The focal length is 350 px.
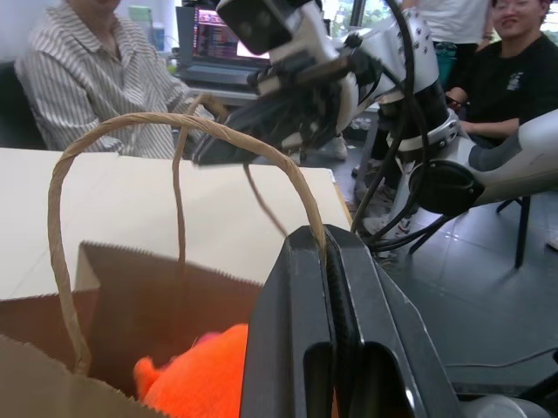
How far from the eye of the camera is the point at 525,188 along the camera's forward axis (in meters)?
0.334

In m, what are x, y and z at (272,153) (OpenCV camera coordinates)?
(-0.003, -0.016, 0.101)

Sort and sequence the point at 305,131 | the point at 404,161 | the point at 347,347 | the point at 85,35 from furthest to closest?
1. the point at 85,35
2. the point at 404,161
3. the point at 305,131
4. the point at 347,347

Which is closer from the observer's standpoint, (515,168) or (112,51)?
(515,168)

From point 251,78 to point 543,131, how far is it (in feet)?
0.879

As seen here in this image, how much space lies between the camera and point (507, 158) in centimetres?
33.3

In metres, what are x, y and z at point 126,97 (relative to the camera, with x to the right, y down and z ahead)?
(-0.426, -0.308, 0.928)

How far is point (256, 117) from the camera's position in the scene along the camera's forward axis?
0.236 metres

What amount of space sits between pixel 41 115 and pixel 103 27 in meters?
0.283

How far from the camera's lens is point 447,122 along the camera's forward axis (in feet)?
1.119

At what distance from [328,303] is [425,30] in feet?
1.017

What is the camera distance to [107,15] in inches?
35.01

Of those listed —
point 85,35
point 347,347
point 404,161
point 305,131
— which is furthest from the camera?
point 85,35

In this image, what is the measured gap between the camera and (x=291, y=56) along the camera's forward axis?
23.6 cm

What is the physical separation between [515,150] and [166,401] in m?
0.356

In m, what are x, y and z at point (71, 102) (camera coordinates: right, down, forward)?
(-0.525, -0.268, 0.842)

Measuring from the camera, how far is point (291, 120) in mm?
244

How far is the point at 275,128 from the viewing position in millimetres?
245

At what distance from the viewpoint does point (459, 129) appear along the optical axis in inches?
13.95

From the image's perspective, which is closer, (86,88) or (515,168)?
(515,168)

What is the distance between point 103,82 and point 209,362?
92.7 centimetres

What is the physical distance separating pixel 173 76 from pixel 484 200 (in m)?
1.094

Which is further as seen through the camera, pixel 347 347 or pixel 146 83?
pixel 146 83
